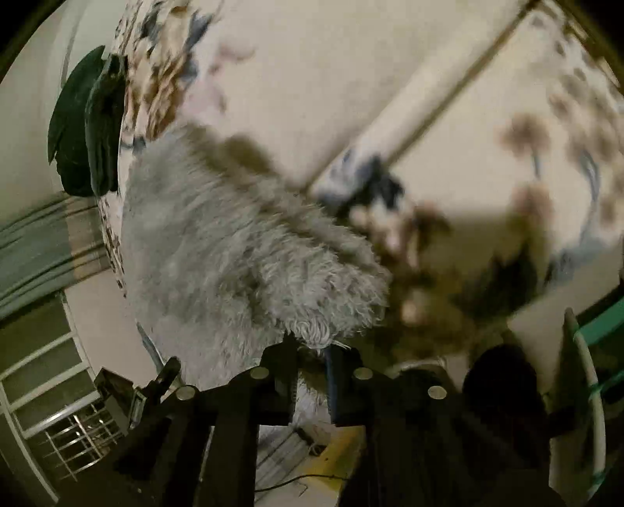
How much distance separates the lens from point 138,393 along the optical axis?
0.478ft

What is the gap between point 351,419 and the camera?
0.07 metres

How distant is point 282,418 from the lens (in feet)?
0.23
